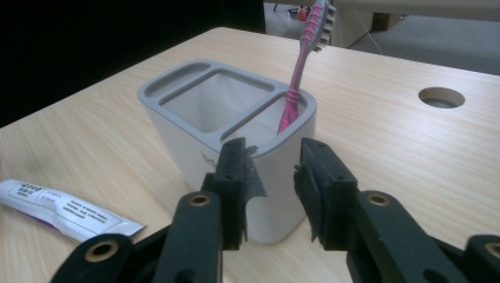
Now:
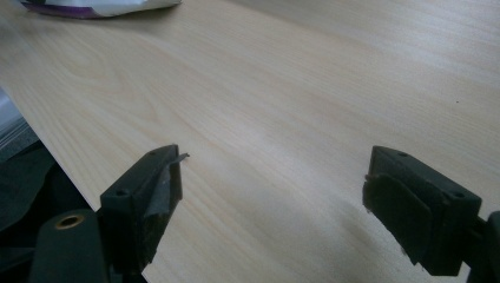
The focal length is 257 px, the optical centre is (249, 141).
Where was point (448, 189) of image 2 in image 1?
on the gripper
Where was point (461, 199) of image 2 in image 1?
on the gripper
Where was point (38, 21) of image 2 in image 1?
[14, 221]
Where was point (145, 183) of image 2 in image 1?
on the gripper
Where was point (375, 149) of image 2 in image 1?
on the gripper
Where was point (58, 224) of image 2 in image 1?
on the gripper
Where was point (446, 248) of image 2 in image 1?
on the gripper
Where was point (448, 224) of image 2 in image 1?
on the gripper
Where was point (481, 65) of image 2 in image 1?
out of view
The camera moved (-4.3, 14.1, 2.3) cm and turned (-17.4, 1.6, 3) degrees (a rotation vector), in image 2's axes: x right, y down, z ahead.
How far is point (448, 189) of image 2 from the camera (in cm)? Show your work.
In image 1: it moves with the camera, so can't triangulate
Depth ≈ 6.4 cm
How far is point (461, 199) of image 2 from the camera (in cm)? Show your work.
In image 1: it moves with the camera, so can't triangulate
Depth ≈ 6.0 cm
